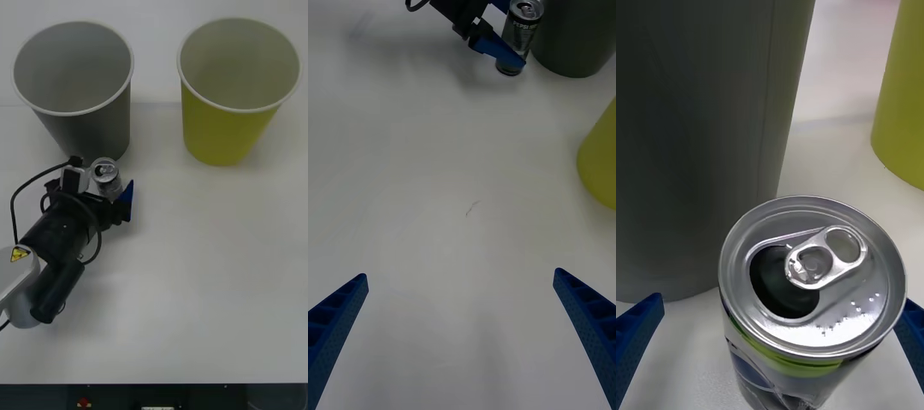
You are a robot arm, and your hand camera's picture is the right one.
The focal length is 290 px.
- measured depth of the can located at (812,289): 0.078 m
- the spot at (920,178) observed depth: 0.256 m
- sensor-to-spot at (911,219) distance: 0.236 m
